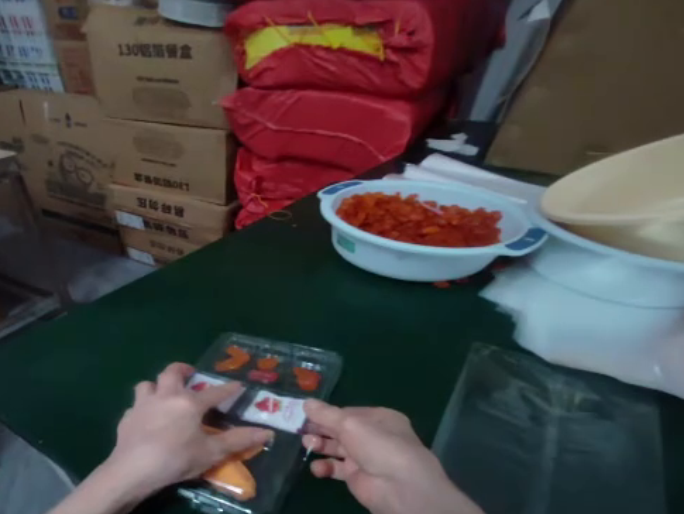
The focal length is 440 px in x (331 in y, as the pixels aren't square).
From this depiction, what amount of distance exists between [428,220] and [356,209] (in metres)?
0.101

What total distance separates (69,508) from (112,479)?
0.030 m

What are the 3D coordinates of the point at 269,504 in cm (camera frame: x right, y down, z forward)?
(-4.8, 23.3, 28.3)

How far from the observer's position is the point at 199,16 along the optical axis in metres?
1.119

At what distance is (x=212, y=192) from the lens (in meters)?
1.417

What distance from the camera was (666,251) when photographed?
0.567 meters

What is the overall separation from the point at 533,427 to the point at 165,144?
1.378 metres

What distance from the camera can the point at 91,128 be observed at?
4.856 ft

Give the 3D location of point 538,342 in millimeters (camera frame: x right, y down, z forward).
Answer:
(197, 121, 518)

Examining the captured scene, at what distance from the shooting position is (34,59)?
5.377 feet

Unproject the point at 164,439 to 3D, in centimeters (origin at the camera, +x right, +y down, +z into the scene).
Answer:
(-10.9, 15.3, 24.4)

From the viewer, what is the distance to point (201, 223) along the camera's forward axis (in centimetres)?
147.5

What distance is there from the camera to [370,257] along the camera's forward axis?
58.9cm

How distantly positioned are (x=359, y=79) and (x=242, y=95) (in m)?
0.300

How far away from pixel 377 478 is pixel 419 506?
0.088ft

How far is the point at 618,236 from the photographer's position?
58.2cm

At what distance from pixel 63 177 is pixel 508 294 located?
5.704 ft

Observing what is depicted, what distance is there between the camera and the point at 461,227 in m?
0.691
